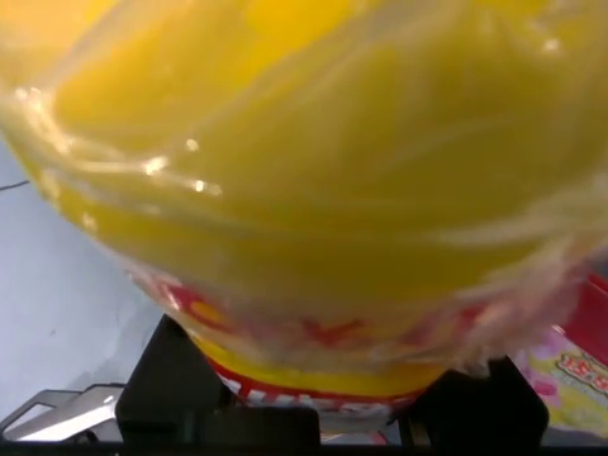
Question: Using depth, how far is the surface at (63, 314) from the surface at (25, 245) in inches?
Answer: 11.5 inches

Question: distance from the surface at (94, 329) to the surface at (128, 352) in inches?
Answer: 5.1 inches

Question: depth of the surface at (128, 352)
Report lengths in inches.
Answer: 43.7 inches

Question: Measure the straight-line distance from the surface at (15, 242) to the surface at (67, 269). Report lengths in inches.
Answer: 8.9 inches

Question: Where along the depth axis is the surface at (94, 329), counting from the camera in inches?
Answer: 45.0 inches

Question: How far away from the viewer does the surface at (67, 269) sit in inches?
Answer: 48.3 inches

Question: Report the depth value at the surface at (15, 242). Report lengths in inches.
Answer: 50.3 inches

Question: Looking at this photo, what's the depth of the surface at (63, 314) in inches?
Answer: 46.0 inches

